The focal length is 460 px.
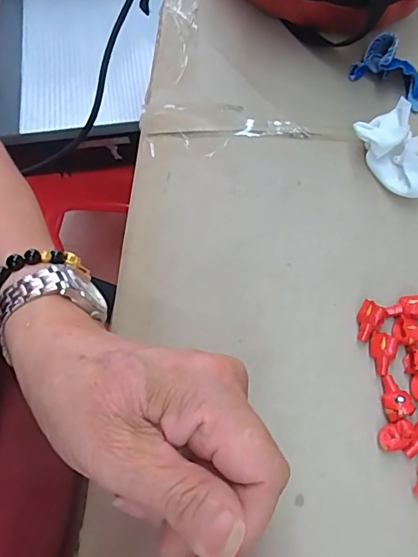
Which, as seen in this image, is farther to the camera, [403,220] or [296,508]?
[403,220]

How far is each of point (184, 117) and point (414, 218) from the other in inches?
7.70

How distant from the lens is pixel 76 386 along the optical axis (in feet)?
0.596

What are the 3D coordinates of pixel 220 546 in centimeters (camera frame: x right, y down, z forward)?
(0.4, 8.8, 15.8)

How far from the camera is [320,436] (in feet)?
0.875

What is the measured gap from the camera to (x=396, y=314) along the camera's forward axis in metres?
0.288

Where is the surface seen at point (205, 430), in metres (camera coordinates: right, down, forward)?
(-0.001, 0.055, 0.173)

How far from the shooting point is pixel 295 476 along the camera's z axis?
0.259m

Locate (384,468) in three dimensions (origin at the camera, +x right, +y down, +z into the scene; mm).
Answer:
(99, 107, 258)

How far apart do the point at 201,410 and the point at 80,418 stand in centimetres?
4.4

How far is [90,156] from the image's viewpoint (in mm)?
655

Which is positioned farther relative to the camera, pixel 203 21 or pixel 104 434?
pixel 203 21

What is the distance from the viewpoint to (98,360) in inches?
7.42

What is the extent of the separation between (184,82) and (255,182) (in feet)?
0.390

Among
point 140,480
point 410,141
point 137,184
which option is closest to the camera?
point 140,480

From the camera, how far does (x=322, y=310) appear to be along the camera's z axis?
299mm

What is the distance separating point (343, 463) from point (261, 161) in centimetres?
21.7

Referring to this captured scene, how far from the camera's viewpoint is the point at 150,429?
0.176m

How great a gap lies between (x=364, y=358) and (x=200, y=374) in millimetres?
146

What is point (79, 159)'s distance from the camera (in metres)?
0.658

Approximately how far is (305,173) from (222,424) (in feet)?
0.747

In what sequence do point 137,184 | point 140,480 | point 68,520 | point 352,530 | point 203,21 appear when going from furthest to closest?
1. point 203,21
2. point 137,184
3. point 68,520
4. point 352,530
5. point 140,480

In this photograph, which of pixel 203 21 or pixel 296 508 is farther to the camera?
pixel 203 21
